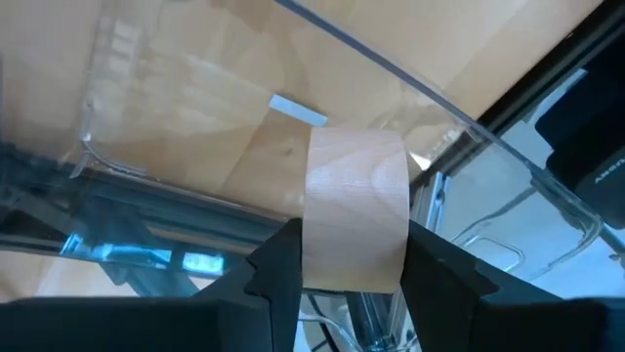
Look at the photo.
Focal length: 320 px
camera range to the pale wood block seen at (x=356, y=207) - 89 mm.
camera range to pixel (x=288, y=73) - 186 mm.
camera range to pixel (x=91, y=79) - 166 mm.
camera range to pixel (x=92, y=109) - 176 mm.
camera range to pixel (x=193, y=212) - 236 mm.
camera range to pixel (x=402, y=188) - 91 mm.
